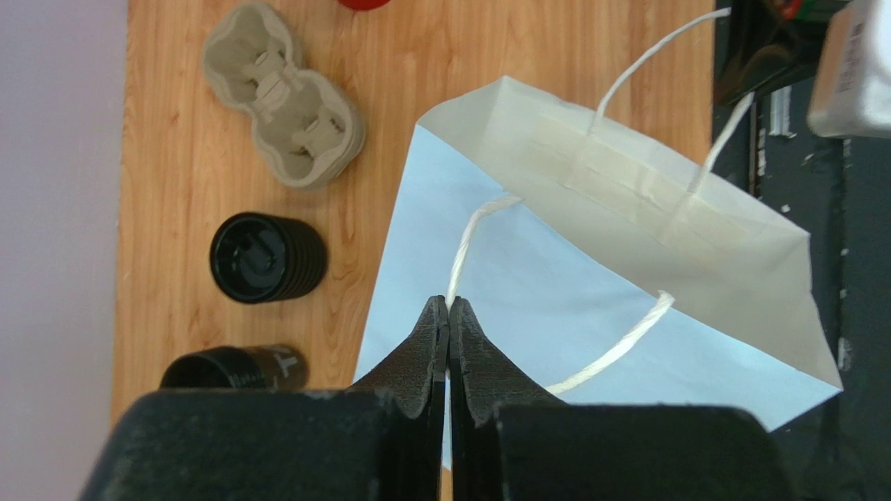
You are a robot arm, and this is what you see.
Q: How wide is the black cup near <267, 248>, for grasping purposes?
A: 11.3 cm
